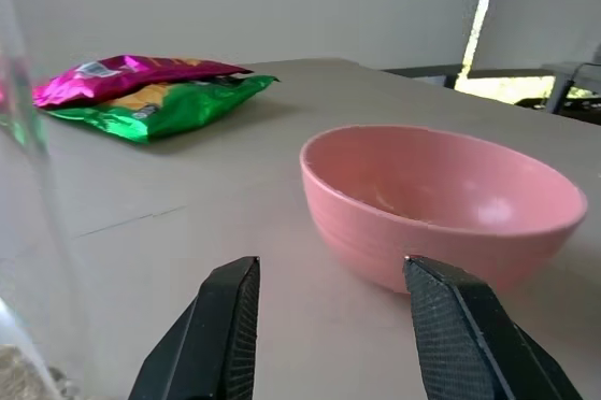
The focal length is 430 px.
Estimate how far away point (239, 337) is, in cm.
6.9
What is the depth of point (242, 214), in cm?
26.5
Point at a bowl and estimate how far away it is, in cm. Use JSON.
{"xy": [442, 203], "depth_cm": 25.2}
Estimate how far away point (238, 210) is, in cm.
26.9
